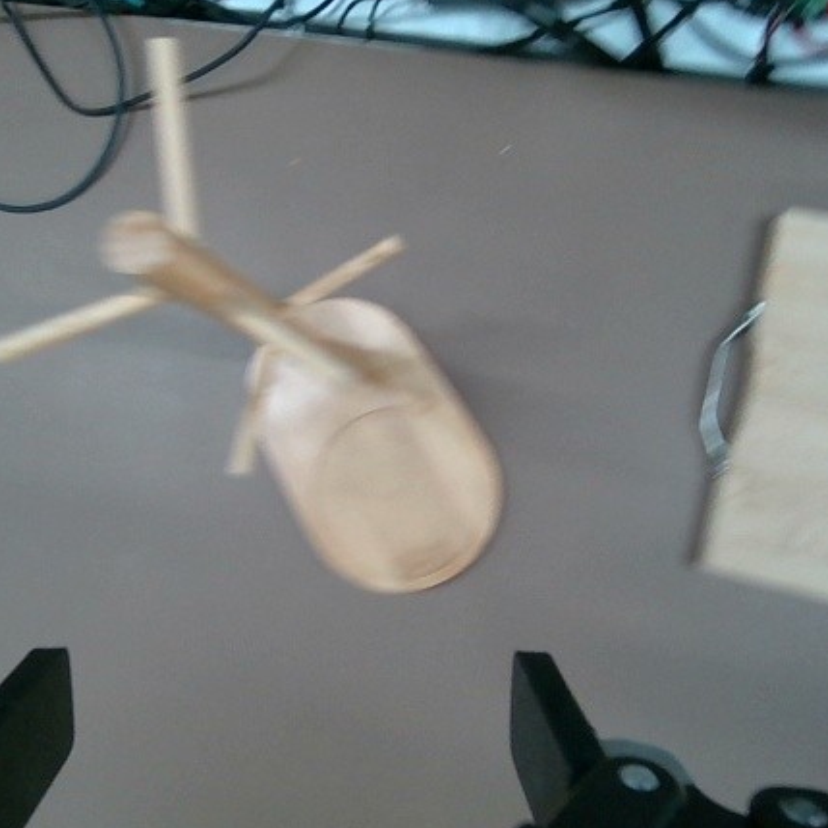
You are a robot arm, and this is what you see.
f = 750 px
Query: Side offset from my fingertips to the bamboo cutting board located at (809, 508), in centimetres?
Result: Close to 30.6 centimetres to the right.
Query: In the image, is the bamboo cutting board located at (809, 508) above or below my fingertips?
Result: In the image, the bamboo cutting board located at (809, 508) is above the fingertips.
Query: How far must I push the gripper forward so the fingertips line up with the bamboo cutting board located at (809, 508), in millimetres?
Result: Roughly 302 millimetres ahead of the tips.
